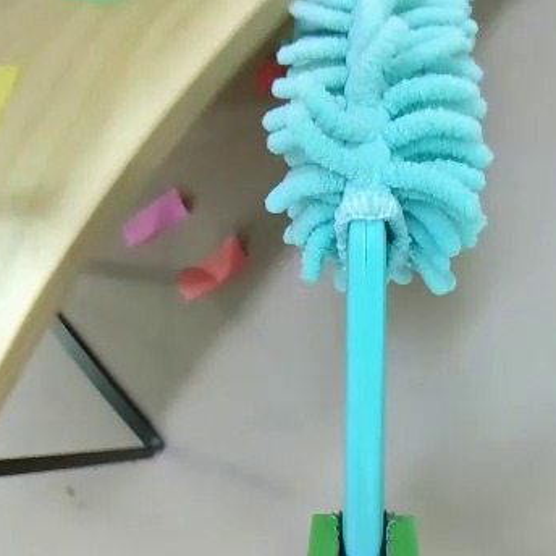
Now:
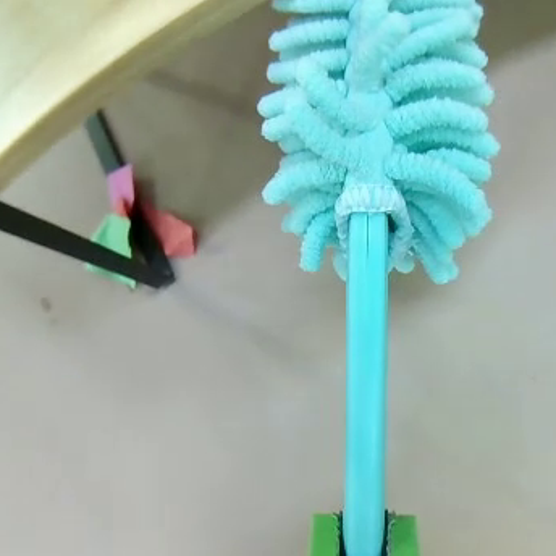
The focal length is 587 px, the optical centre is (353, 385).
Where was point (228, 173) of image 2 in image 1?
[178, 340]
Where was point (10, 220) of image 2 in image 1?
[0, 468]
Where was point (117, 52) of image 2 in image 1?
[13, 334]
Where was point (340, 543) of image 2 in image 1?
on the gripper
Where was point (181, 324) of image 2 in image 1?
[182, 481]
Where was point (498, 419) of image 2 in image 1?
[469, 488]
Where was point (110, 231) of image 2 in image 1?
[101, 417]
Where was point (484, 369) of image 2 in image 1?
[442, 448]
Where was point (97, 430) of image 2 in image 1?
out of view
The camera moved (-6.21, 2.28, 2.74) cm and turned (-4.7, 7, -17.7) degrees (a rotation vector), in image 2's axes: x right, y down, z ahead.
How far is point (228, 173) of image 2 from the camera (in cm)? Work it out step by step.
Same point in image 1: (178, 340)
Lens distortion: too large to triangulate
Estimated depth ~ 30.3 cm
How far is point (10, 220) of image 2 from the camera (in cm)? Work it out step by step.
Same point in image 1: (0, 468)
Lens distortion: too large to triangulate
Estimated depth ~ 17.1 cm
